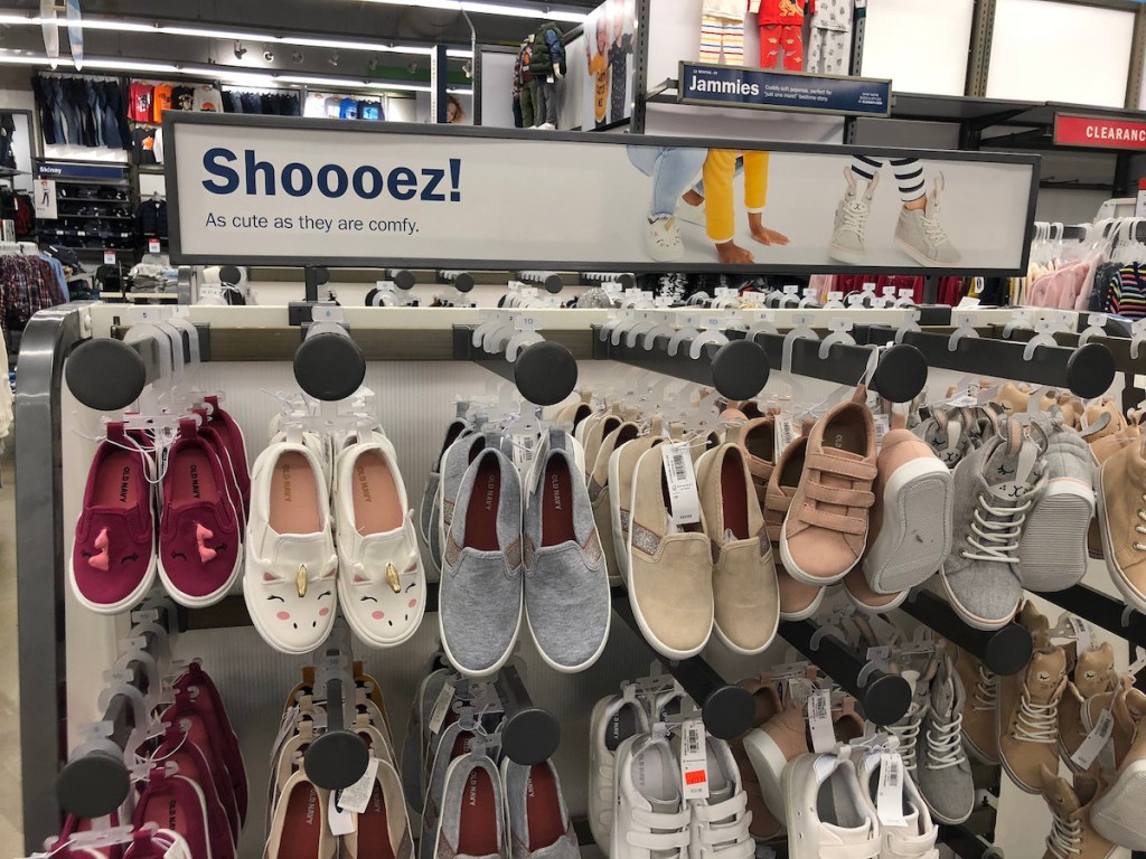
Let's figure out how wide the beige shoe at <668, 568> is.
I'd put it at 2.6 inches.
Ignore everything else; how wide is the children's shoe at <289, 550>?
2.4 inches or so.
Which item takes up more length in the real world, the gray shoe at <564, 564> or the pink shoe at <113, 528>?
The gray shoe is bigger in reality.
